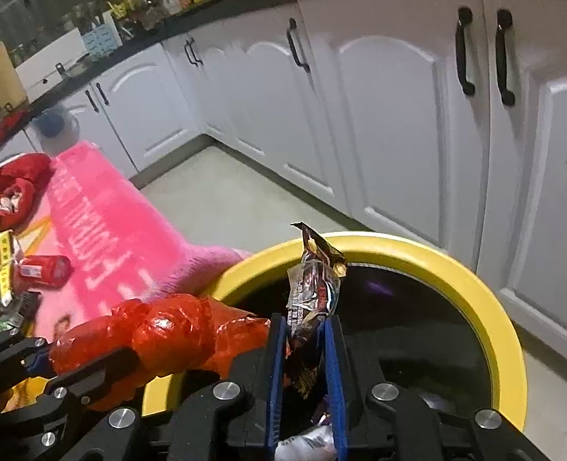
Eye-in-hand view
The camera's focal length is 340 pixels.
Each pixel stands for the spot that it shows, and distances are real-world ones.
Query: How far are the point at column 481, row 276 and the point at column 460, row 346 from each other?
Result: 43.8 cm
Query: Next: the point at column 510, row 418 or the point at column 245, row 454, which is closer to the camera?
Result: the point at column 245, row 454
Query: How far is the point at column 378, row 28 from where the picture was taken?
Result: 45.3 cm
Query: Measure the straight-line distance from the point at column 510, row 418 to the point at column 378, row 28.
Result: 53.2 cm
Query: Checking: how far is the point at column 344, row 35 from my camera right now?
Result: 52.5 cm
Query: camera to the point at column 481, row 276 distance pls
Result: 58.3 cm
